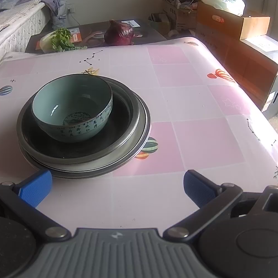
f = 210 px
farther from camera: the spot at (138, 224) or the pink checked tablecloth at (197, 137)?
The pink checked tablecloth at (197, 137).
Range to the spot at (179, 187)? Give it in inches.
10.4 inches.
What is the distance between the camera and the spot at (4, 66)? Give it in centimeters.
48.7 centimeters.
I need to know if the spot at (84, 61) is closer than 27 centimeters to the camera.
No.
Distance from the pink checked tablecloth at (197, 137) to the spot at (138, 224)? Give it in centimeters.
16.5 centimeters.
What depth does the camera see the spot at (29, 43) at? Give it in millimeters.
718 millimeters.
